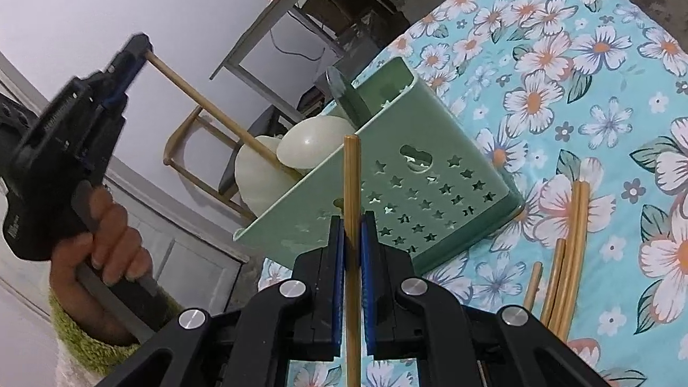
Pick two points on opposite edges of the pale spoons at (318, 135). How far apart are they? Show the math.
True span: about 5.2 cm
Edge pixels: (282, 164), (342, 117)
Span in the image = sqrt((342 - 282)^2 + (164 - 117)^2) = 76 px
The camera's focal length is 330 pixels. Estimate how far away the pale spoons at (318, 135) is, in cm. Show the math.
Distance from the camera = focal length * true span / span in the image = 330 * 5.2 / 76 = 22.6 cm
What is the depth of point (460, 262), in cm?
23.8
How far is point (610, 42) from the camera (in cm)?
21.9
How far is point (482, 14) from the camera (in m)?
0.416
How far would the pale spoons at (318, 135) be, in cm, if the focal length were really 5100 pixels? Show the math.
Distance from the camera = focal length * true span / span in the image = 5100 * 5.2 / 76 = 348.9 cm
